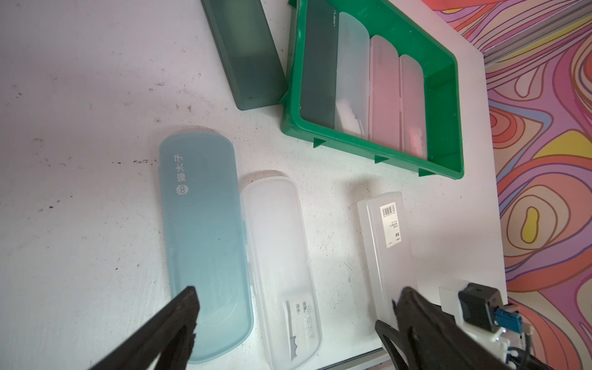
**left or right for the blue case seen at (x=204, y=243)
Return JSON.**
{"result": "left"}

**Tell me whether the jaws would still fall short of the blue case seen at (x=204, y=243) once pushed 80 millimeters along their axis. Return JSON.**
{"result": true}

